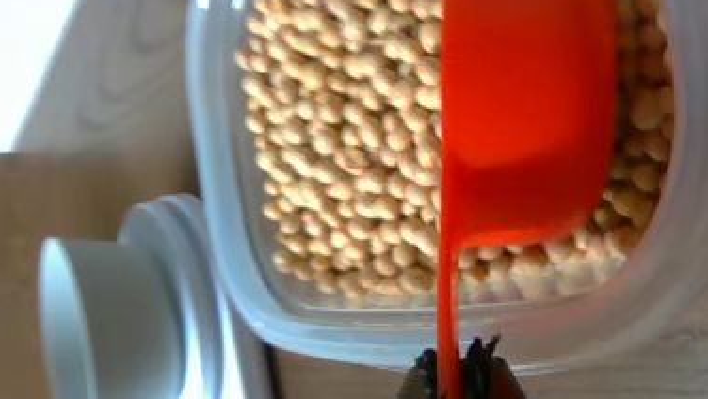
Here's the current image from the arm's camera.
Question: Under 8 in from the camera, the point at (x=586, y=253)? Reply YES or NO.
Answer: YES.

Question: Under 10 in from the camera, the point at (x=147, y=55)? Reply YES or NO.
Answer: NO.

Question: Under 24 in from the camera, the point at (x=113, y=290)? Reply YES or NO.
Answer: YES.

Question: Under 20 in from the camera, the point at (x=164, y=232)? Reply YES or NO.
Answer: YES.

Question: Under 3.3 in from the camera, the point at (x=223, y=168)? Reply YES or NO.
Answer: NO.

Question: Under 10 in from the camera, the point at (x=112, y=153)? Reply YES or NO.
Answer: NO.

